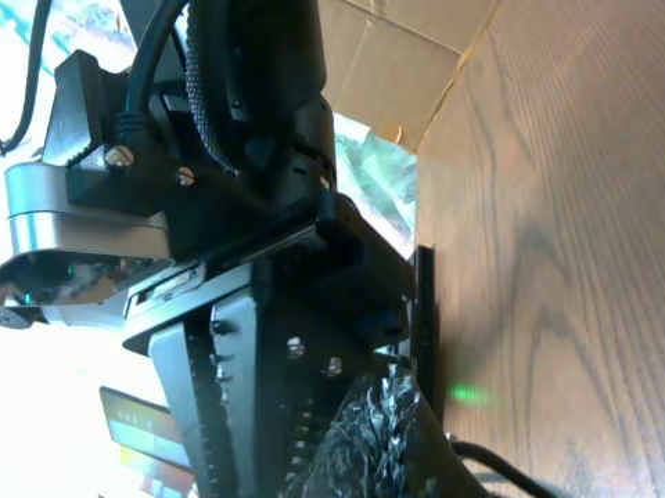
Query: What's the z-distance of point (524, 316) from the camera? [inches] Tell me briefly.
Result: It's roughly 13.5 inches from the lens.
Query: Between point (660, 227) and point (585, 179), how much farther out is the latter? [inches] Tell me briefly.
Result: 3.3 inches, approximately.
Query: What's the 3D distance point (114, 313) to point (563, 31)? [inches] Tell me briefly.
Result: It's about 19.9 inches.
Query: Compare the depth of point (434, 134) and point (342, 173); which is closer to the camera? Tell me briefly.
Result: Point (434, 134) is closest.
Query: Does point (563, 31) sit beyond the 8 inches mark from the camera?
Result: Yep
Query: how far away is point (114, 313) from the camera in this shot
[inches] Tell me briefly.
Result: The depth is 15.5 inches.
Query: Determine the distance from point (585, 179) to point (434, 134). [inches] Tell me briefly.
Result: The distance is about 19.7 inches.
